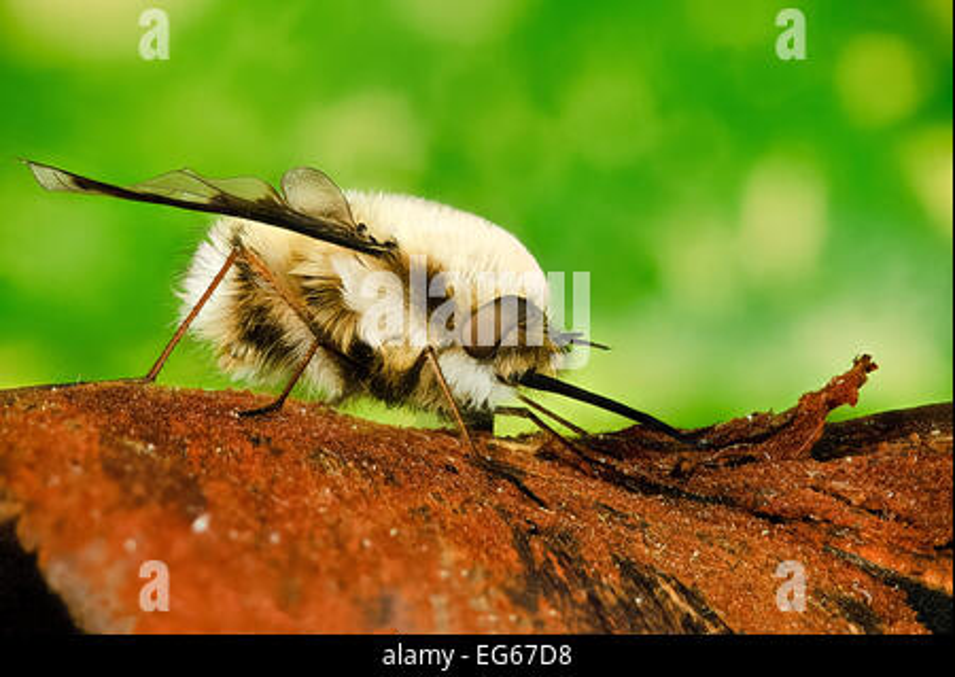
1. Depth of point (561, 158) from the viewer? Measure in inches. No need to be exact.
2 inches, roughly.
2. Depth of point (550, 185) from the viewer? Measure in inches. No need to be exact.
2 inches, roughly.
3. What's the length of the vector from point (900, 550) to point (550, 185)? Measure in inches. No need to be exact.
About 1 inch, straight-line.
